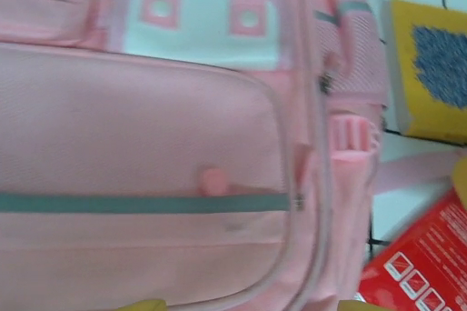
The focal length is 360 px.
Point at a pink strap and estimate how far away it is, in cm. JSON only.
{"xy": [419, 169], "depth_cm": 30.3}
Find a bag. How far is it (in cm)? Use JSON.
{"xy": [169, 124], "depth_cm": 20.2}
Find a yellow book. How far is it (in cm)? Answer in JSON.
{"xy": [463, 69], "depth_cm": 33.7}
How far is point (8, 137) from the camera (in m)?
0.181
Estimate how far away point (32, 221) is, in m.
0.174
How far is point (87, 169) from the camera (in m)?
0.187
